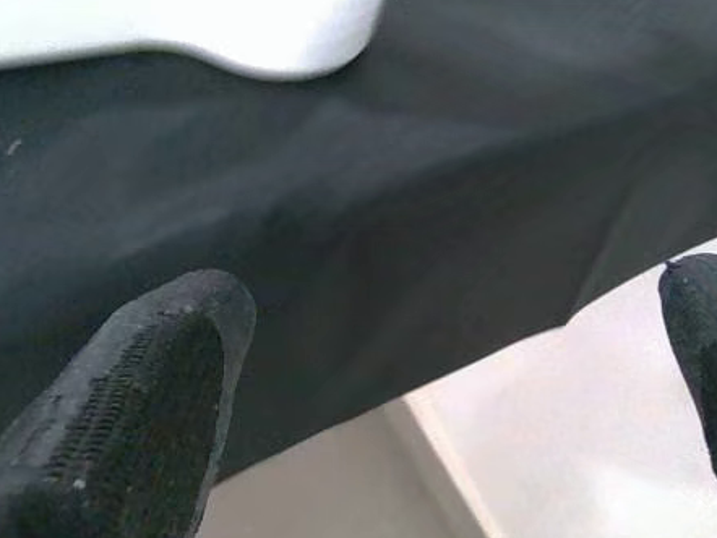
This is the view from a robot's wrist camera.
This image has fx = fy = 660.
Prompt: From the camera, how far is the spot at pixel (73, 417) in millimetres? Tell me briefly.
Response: The distance between the lens and the spot at pixel (73, 417) is 66 mm.

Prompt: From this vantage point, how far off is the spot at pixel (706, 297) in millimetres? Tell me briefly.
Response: The depth of the spot at pixel (706, 297) is 83 mm.

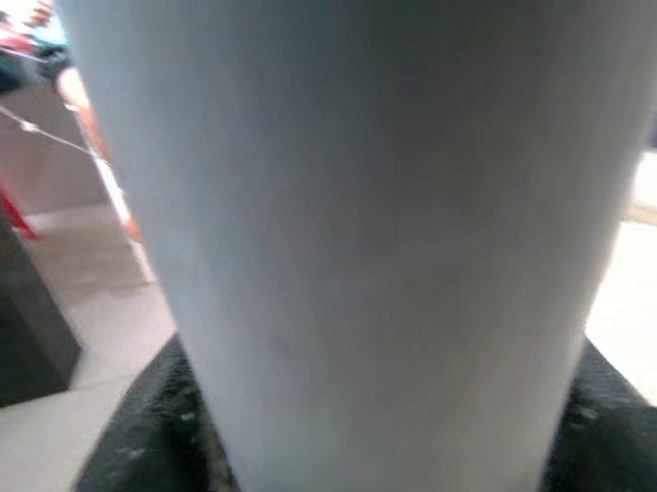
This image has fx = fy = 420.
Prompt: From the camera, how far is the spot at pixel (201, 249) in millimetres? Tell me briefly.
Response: The distance between the lens and the spot at pixel (201, 249) is 53 mm.

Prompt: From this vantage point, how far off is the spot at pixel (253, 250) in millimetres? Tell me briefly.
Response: The depth of the spot at pixel (253, 250) is 50 mm.

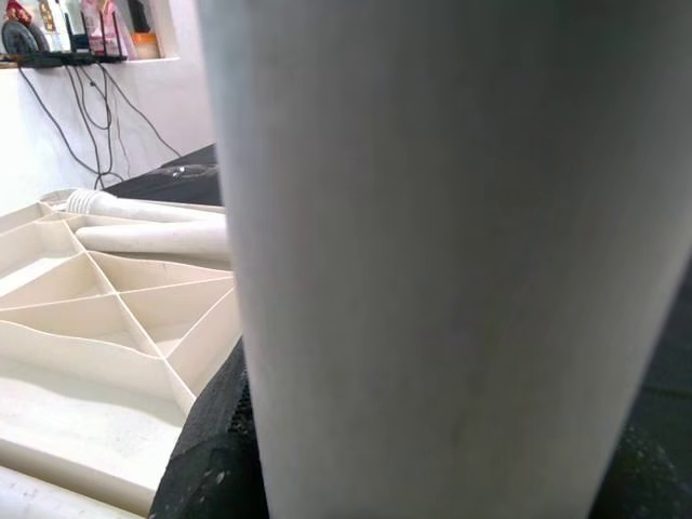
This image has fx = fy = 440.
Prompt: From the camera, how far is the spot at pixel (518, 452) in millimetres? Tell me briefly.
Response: The distance between the lens and the spot at pixel (518, 452) is 59 mm.

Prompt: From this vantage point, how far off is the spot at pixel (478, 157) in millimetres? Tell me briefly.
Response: The depth of the spot at pixel (478, 157) is 44 mm.

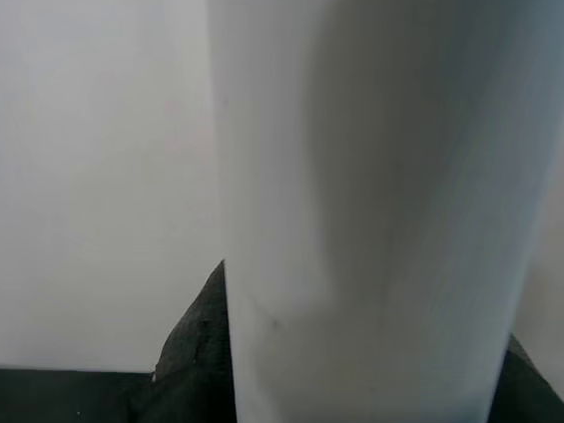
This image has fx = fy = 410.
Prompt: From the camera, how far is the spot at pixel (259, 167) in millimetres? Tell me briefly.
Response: The distance between the lens and the spot at pixel (259, 167) is 68 mm.

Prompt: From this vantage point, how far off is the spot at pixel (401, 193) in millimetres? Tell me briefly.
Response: The depth of the spot at pixel (401, 193) is 60 mm.

